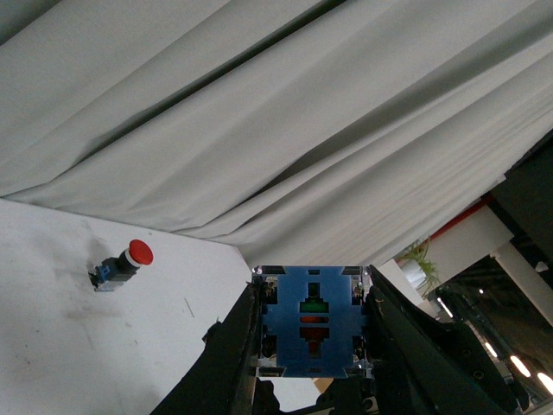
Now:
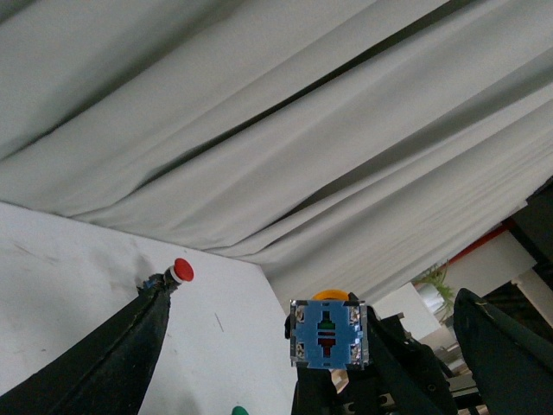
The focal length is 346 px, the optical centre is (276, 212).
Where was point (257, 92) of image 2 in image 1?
[209, 38]
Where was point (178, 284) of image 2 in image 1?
[135, 267]
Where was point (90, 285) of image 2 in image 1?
[27, 274]
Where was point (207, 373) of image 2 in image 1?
[175, 364]
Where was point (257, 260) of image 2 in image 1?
[232, 241]
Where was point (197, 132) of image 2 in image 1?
[141, 90]
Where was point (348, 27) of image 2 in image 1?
out of view
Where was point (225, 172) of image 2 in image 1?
[183, 141]
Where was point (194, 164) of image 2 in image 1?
[144, 131]
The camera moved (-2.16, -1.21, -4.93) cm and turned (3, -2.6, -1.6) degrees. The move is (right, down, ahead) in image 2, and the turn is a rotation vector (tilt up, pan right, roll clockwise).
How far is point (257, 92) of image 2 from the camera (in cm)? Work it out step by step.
In image 1: (209, 38)
Lens distortion: small
Without the rotation = (209, 38) rotated by (-3, 2.6, 1.6) degrees = (231, 60)
Shift in y = 60 - 92 = -32 px
Pixels from centre = 60 - 212 = -152 px
Depth = (focal length * move down - pixels from centre * move ahead) / shift = (346 * (-1.21) - (-152) * (-4.93)) / (-32) = (-418.66 - 749.36) / (-32) = -1168.02 / (-32) = 36.5 cm
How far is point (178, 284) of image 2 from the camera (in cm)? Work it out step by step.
In image 1: (135, 267)
Lens distortion: small
Without the rotation = (135, 267) rotated by (-3, 2.6, 1.6) degrees = (150, 281)
Shift in x = 150 - 178 = -28 px
Pixels from centre = 150 - 276 = -126 px
Depth = (focal length * move right - pixels from centre * move ahead) / shift = (346 * (-2.16) - (-126) * (-4.93)) / (-28) = (-747.36 - 621.18) / (-28) = -1368.54 / (-28) = 48.9 cm
